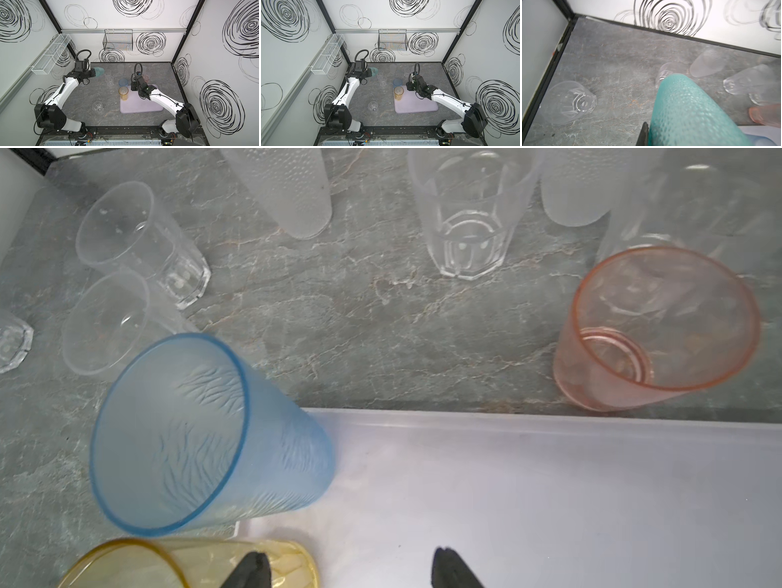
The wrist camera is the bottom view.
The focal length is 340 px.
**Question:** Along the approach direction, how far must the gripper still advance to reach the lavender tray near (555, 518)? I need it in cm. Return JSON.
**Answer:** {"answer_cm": 8.9}

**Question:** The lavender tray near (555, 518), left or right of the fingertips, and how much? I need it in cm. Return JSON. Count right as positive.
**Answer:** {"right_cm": 13.3}

